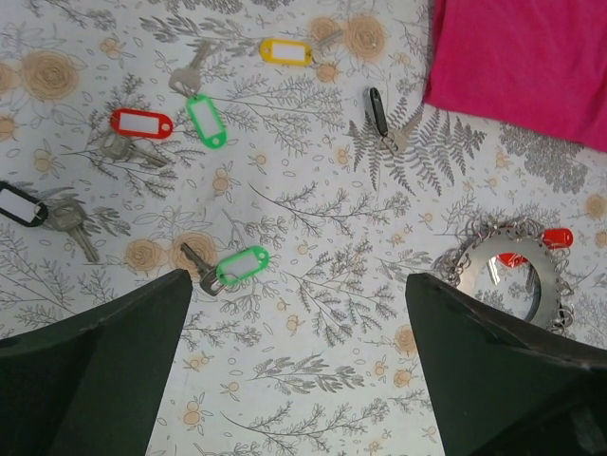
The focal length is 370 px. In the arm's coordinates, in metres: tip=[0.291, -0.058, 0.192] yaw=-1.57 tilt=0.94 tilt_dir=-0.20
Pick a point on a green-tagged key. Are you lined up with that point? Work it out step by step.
Green-tagged key: pixel (241, 266)
Going straight down, the gripper lands at: (244, 261)
Error right in the picture ≈ -0.003 m
Error up in the picture ≈ -0.004 m
Picture right, in the arm's axes = (cos(yaw), sin(yaw)) = (cos(-1.57), sin(-1.57)) = (0.001, -1.000)
Picture up, in the arm's axes = (-sin(yaw), cos(yaw)) = (1.000, 0.001)
Move = error right * picture right + error up * picture up = -0.003 * (0.001, -1.000) + (-0.004) * (1.000, 0.001) = (-0.004, 0.003) m
Goal = tip + move = (0.291, -0.058) + (-0.004, 0.003) = (0.287, -0.055) m
Length of the move = sqrt((-0.004)^2 + 0.003^2) = 0.005 m
Lined up (within 0.02 m)? 0.005 < 0.02, so yes
